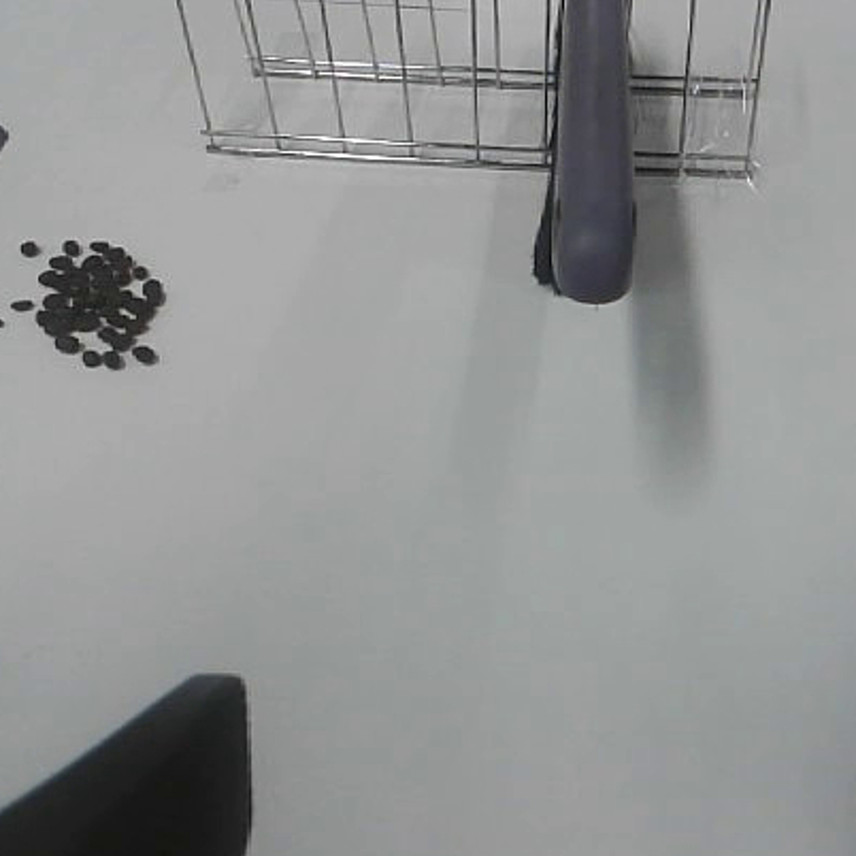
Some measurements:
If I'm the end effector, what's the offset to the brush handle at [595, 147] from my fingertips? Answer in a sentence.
The hand-frame displacement from the fingertips to the brush handle at [595, 147] is 0.016 m to the right, 0.046 m up and 0.269 m forward.
